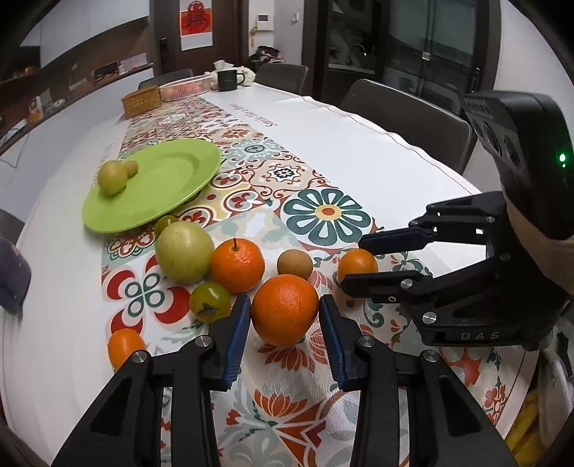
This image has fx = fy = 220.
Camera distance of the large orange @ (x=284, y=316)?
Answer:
It's 10.4 cm away.
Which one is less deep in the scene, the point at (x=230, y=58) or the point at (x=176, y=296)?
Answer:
The point at (x=176, y=296) sits closer.
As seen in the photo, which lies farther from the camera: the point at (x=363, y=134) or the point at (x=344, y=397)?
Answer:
I think the point at (x=363, y=134).
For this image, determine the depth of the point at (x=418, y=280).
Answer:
About 10.4 cm.
